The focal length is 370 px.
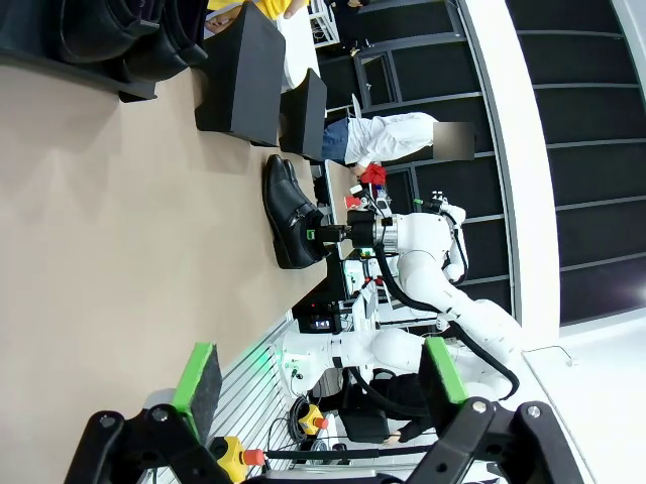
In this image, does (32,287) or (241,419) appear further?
(241,419)

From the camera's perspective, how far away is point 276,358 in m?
1.04

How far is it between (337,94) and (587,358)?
15.366ft

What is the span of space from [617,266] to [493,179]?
6.821 ft

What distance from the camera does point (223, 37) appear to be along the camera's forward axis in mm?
531

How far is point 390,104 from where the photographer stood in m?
4.53

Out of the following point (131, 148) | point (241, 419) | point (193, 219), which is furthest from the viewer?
point (241, 419)

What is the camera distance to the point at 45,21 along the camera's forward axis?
0.614 feet

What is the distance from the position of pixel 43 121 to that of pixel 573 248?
16.079ft

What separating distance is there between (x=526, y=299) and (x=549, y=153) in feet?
5.95

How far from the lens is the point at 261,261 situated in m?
0.75

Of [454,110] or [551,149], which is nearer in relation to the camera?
[551,149]

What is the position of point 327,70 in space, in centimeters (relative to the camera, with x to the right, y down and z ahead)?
(7.1, -250.9, 476.5)

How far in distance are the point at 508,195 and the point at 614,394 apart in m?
2.62

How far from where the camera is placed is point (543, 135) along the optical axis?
145.94 inches

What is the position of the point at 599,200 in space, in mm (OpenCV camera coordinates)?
(3430, -588, 3601)

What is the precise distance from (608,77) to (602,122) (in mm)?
642

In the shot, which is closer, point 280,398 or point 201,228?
point 201,228

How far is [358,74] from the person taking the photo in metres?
4.58

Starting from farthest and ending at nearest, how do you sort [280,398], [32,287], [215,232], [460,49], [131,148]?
[460,49]
[280,398]
[215,232]
[131,148]
[32,287]

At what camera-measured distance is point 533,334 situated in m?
4.00

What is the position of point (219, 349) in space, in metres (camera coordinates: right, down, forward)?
(-0.160, 0.159, 0.540)

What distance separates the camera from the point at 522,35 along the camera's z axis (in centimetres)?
352.8
